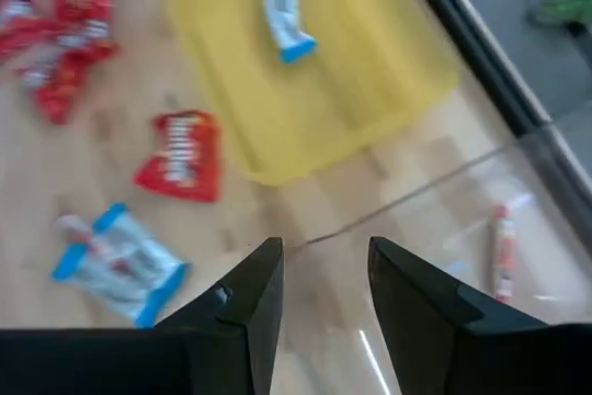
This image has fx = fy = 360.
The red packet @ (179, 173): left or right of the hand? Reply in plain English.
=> In this image, the red packet @ (179, 173) sits on the gripper's left.
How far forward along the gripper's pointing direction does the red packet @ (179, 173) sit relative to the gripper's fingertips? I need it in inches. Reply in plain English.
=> Along the tool axis, the red packet @ (179, 173) sits beyond the tool tip by 7.7 in.
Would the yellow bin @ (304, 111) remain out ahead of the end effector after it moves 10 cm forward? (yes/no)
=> yes
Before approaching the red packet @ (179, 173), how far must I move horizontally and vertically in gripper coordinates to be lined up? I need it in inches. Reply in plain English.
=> To center the red packet @ (179, 173) on the tool axis, the gripper moves 4.5 in to the left and 1.3 in down.
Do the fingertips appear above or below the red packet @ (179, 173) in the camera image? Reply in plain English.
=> The fingertips appear below the red packet @ (179, 173) in the camera image.
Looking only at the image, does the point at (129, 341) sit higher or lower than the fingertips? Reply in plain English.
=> The point at (129, 341) is lower in the image.
